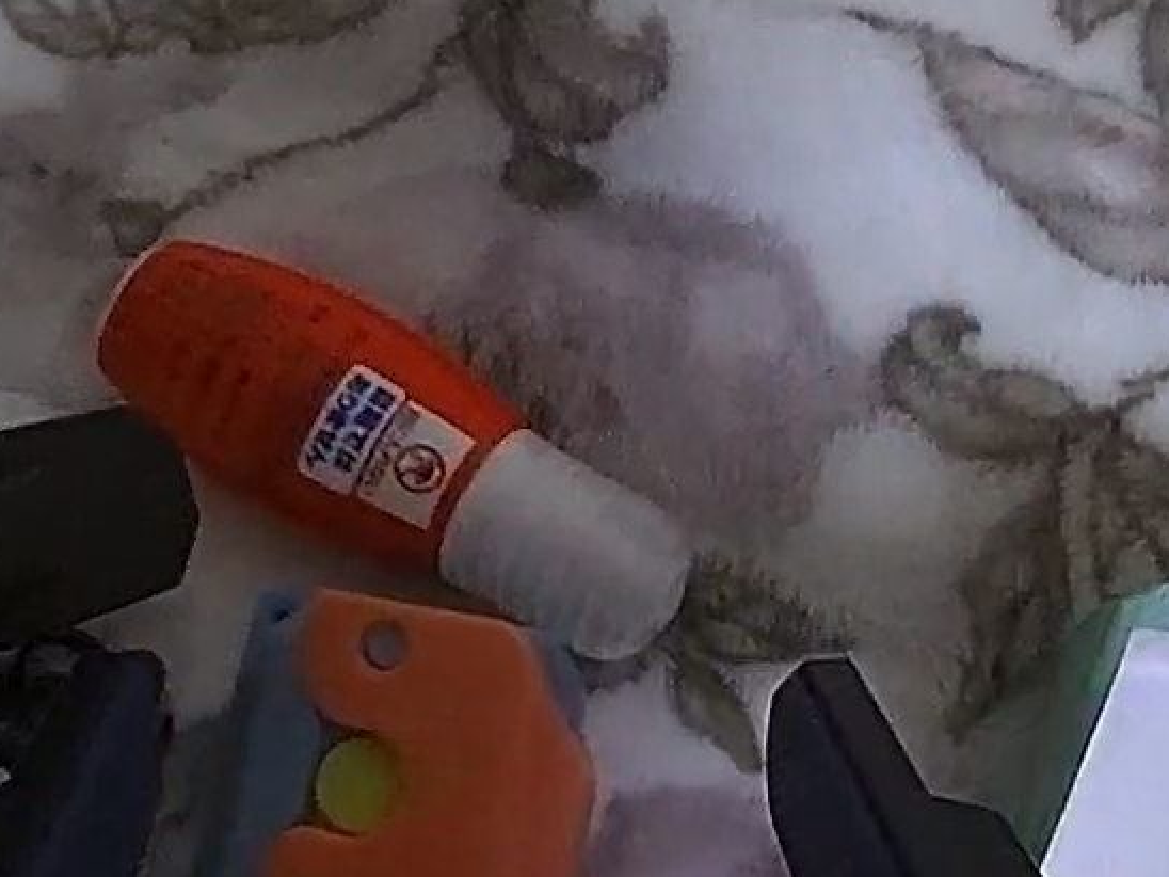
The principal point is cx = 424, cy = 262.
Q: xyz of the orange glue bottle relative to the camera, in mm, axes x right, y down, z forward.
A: (-20, 5, 150)
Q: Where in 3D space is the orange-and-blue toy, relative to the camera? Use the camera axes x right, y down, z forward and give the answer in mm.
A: (-7, 54, 125)
